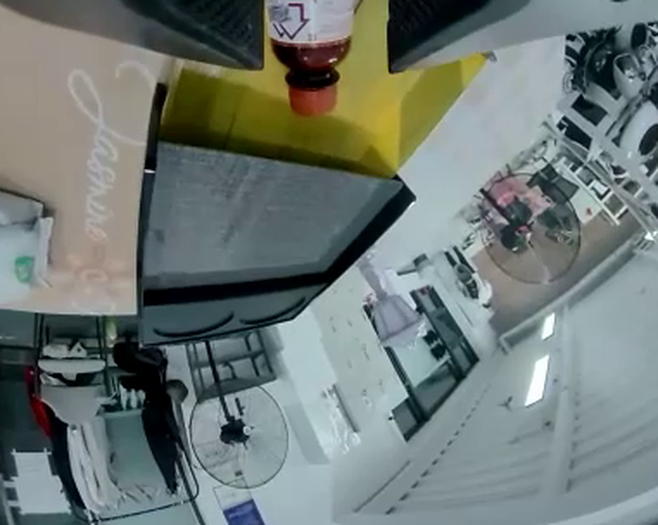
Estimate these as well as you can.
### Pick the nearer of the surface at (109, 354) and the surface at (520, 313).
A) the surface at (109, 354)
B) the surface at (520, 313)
A

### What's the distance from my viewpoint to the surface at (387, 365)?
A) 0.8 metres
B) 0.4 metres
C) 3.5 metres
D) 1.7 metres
C

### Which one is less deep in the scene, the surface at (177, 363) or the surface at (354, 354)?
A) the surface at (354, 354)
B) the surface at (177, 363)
B

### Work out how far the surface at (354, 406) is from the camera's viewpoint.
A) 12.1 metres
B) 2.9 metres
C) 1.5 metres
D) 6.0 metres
B

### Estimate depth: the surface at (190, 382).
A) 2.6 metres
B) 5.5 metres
A

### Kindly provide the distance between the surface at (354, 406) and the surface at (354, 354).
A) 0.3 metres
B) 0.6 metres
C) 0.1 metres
B

